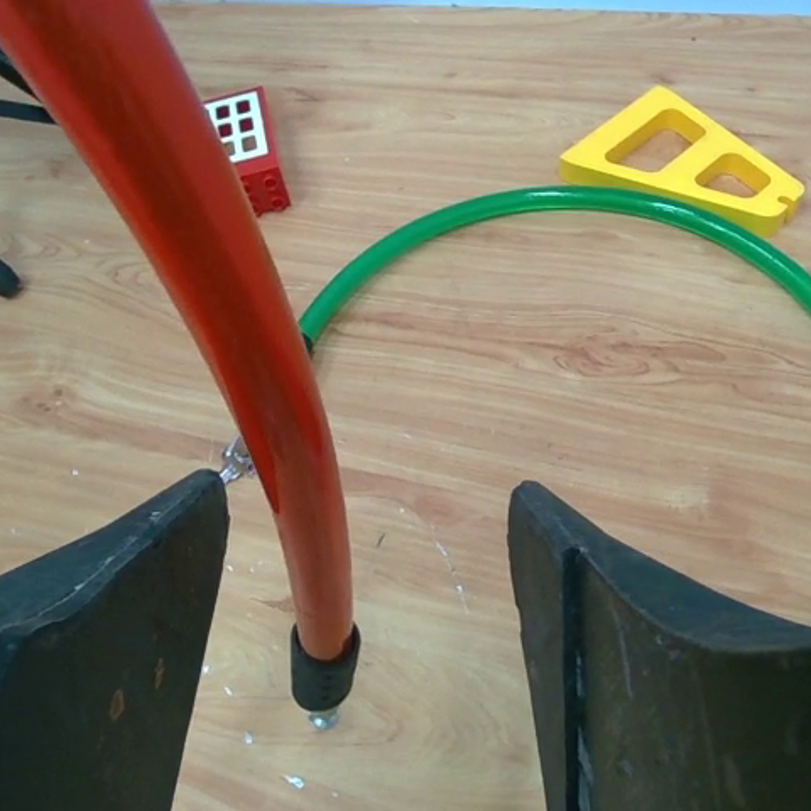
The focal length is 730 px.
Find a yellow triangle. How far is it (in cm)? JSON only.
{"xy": [715, 156], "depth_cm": 41.9}
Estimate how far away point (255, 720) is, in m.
0.289
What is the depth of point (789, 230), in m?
0.398
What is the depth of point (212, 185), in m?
0.070
